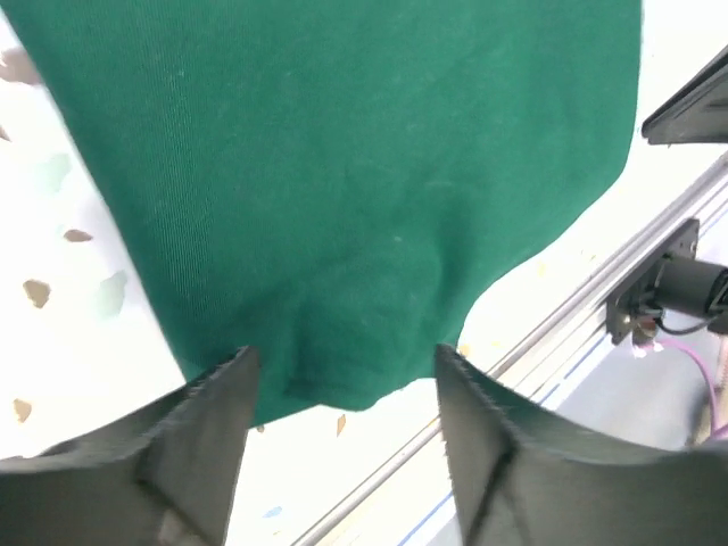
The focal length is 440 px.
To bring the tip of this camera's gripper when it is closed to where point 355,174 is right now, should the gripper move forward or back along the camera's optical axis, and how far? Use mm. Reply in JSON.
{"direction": "forward", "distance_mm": 38}

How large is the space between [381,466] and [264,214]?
0.229m

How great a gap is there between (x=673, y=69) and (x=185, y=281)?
0.488 m

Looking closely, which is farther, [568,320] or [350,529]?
[568,320]

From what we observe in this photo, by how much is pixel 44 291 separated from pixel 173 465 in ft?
0.415

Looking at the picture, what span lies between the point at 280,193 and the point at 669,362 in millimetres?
706

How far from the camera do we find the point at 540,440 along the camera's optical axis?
2.83 inches

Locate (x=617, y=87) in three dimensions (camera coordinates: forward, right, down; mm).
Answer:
(252, 141, -109)

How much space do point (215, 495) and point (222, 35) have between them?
0.134 meters

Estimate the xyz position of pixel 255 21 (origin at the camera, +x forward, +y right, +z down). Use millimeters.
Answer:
(144, -38, -84)

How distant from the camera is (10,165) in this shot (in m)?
0.151

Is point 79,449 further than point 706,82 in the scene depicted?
No

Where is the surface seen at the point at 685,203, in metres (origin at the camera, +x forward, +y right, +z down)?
(0.529, 0.379, -0.089)

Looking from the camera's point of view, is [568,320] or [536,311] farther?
[568,320]

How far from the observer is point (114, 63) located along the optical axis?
0.130m

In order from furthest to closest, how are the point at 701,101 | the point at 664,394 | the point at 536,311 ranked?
the point at 664,394, the point at 536,311, the point at 701,101

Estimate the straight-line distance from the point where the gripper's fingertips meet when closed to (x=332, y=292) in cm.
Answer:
5.2

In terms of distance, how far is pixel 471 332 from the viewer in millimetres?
341

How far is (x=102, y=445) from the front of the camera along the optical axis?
0.235 ft

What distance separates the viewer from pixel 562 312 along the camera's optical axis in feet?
1.389

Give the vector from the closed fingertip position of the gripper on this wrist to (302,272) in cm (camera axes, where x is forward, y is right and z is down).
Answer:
(3.6, -2.1, -2.6)

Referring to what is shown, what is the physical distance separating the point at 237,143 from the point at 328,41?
0.050 m

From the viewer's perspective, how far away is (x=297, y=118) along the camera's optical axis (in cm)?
16.4

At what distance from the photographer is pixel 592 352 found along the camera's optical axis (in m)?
0.483

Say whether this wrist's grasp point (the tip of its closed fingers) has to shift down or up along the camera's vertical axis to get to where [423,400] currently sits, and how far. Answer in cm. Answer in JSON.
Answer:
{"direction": "down", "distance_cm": 6.8}

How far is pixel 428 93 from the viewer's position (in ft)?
0.629

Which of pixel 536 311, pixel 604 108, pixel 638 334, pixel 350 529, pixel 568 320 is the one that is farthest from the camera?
pixel 638 334
